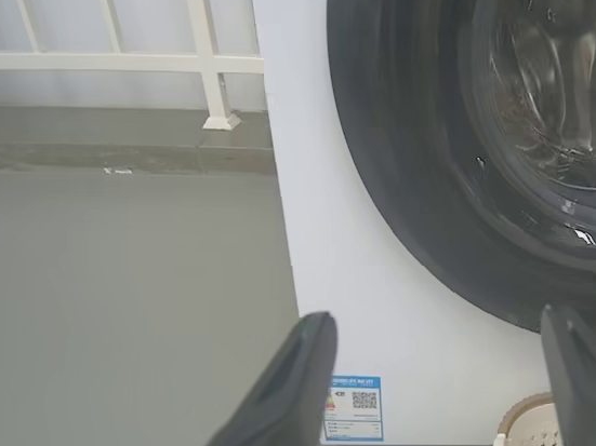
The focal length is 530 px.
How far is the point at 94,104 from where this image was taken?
158.3 centimetres

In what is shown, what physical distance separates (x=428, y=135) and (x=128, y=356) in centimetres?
62.7

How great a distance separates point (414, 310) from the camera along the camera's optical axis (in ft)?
1.644

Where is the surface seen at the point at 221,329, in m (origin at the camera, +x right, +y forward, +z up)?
(-0.115, 0.883, -0.169)

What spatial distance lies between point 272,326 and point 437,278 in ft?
1.527

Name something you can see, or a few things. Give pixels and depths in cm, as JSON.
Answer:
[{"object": "white railing", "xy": [11, 63], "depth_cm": 144.3}, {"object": "door", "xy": [411, 176], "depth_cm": 40.8}]

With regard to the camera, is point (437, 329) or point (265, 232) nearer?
point (437, 329)

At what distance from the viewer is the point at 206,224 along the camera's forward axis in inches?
46.95

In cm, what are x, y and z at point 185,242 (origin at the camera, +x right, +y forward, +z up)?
(-20.9, 113.5, -4.1)

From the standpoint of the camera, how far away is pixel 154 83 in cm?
151.5

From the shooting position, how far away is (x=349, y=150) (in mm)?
410

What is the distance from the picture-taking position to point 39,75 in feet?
5.135

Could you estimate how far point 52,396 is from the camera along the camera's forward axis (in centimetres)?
80.8

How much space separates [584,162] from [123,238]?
3.102 ft

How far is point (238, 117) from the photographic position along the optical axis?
1463 millimetres

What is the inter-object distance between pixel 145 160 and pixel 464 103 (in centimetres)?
115.4

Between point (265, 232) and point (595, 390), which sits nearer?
point (595, 390)

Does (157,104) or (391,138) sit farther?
(157,104)
